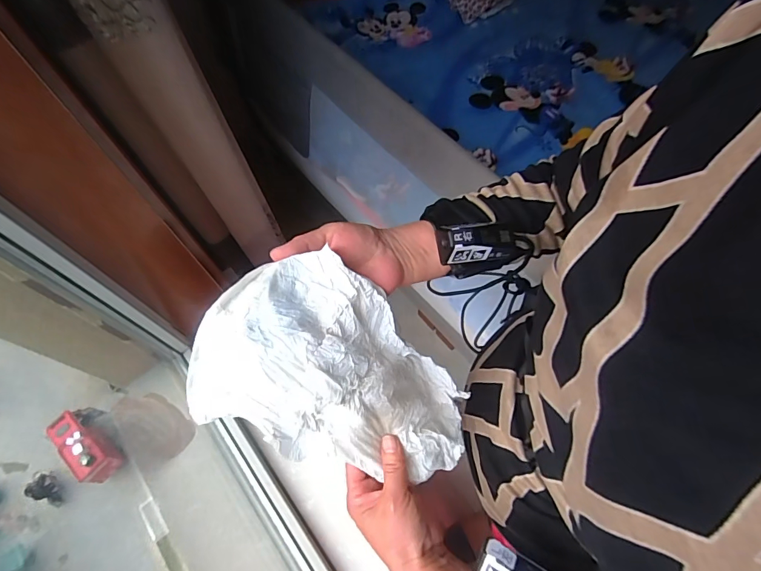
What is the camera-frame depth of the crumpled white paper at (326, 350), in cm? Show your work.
Edges: (186, 392), (467, 394)
Actual span across the line of sight ≈ 25.2 cm
Span in the image = √((467 - 186)² + (394 - 392)²) = 281 px
Focal length ≈ 420 px
Distance from the camera = focal length · actual span / span in the image = 420 · 25.2 / 281 = 37.7 cm
